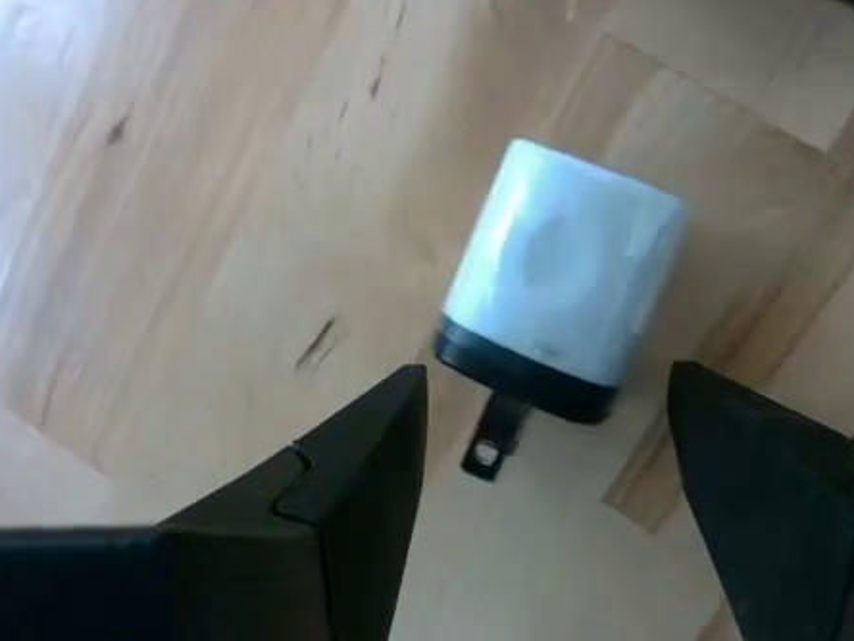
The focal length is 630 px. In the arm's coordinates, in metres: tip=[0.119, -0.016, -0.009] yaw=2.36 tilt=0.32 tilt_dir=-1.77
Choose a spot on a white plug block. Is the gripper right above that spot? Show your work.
White plug block: pixel (560, 305)
Spot straight below the gripper: (562, 396)
Error right in the picture ≈ 0.001 m
Error up in the picture ≈ 0.018 m
Picture right, in the arm's axes = (cos(yaw), sin(yaw)) = (cos(2.36), sin(2.36)) = (-0.710, 0.704)
Picture up, in the arm's axes = (-sin(yaw), cos(yaw)) = (-0.704, -0.710)
Move = error right × picture right + error up × picture up = 0.001 × (-0.710, 0.704) + 0.018 × (-0.704, -0.710) = (-0.013, -0.012) m
Goal = tip + move = (0.119, -0.016) + (-0.013, -0.012) = (0.106, -0.028) m
Distance to move = √((-0.013)² + (-0.012)²) = 0.018 m
Lined up (within 0.02 m)? 0.018 < 0.02, so yes
